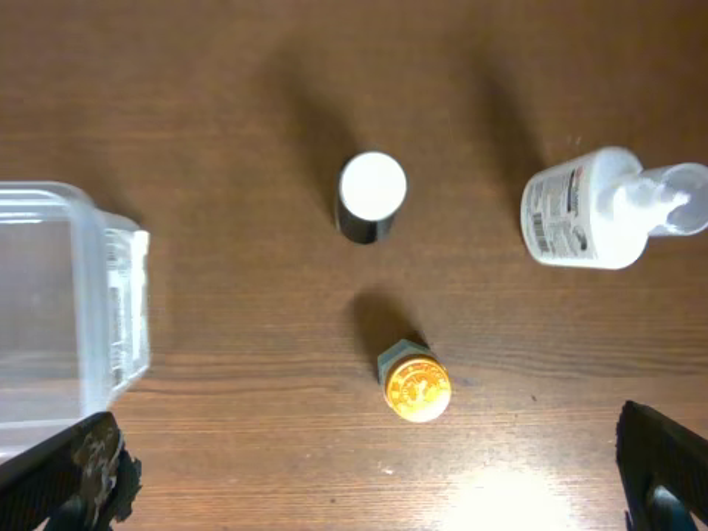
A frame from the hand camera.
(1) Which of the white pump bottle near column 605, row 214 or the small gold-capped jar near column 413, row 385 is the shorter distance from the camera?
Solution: The white pump bottle is nearer the lens.
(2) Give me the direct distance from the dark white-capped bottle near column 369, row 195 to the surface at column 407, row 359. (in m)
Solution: Straight line: 0.115 m.
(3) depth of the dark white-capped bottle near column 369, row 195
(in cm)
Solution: I'd estimate 21.9 cm.
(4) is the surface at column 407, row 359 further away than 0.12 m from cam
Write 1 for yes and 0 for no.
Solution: 1
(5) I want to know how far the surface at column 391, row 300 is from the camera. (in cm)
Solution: Roughly 33.4 cm from the viewpoint.
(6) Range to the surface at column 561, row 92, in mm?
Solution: 335 mm.
